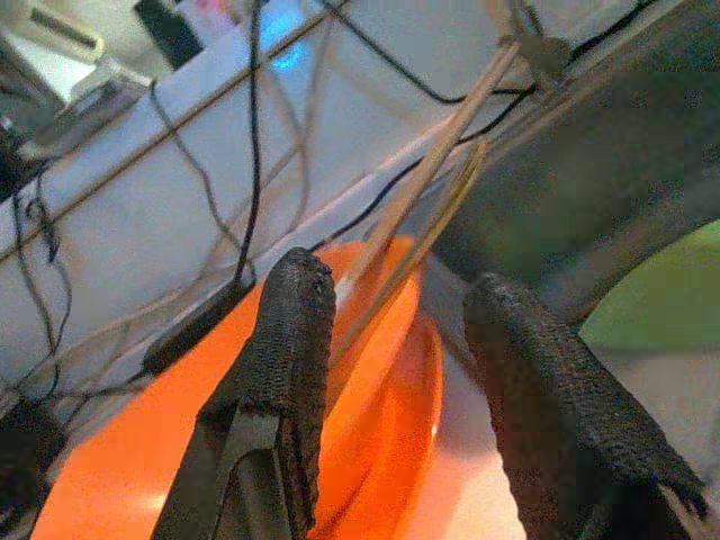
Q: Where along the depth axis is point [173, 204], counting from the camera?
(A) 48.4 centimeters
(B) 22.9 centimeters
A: A
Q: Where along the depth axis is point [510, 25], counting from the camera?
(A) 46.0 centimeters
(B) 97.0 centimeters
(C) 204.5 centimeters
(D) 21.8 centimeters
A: A
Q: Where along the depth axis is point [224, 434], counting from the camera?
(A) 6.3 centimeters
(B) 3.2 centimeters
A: A
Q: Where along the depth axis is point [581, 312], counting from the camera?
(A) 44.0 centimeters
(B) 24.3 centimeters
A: A
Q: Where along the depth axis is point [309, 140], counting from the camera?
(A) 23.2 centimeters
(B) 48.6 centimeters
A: B
